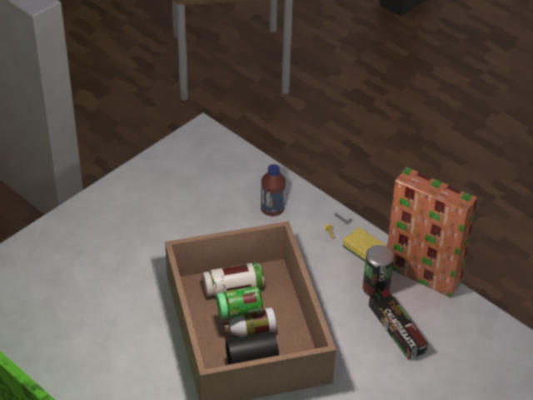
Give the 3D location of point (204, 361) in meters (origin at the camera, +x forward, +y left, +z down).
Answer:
(2.817, 0.140, 0.364)

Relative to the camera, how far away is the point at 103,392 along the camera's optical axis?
275.3cm

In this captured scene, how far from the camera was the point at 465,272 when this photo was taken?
159.16 inches

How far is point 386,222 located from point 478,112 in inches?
27.19

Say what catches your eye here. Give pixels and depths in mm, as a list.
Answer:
- bottle (272, 192): 3091 mm

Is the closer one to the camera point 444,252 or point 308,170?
point 444,252

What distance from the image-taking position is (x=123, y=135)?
4.49 metres

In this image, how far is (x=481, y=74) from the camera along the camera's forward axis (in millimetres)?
4772

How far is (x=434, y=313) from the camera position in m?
2.93

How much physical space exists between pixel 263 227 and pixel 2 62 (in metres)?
1.28

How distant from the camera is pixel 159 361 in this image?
2.82 meters

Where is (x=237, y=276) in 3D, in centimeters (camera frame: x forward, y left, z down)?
(292.2, 6.7, 17.8)

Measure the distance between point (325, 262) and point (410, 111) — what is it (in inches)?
66.42

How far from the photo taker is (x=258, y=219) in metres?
3.14

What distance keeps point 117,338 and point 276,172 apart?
570 millimetres

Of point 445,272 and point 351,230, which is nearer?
point 445,272

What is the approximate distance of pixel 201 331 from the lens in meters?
2.88

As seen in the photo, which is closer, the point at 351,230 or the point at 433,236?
the point at 433,236
